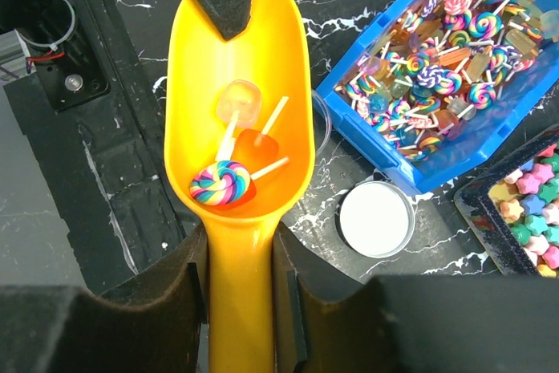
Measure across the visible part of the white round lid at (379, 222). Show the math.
True size ~ 8.6 cm
Opposite edges: (346, 194), (406, 244)
Apparent size = sqrt((406 - 346)**2 + (244 - 194)**2) = 78 px
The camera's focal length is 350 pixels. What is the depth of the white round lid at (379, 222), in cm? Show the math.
Distance from the camera = focal length * true size / apparent size = 350 * 8.6 / 78 = 38.6 cm
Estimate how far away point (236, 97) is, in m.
0.158
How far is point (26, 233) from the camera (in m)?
0.382
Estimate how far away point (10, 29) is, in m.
0.337
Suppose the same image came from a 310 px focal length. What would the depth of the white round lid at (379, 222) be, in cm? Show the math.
Distance from the camera = focal length * true size / apparent size = 310 * 8.6 / 78 = 34.2 cm
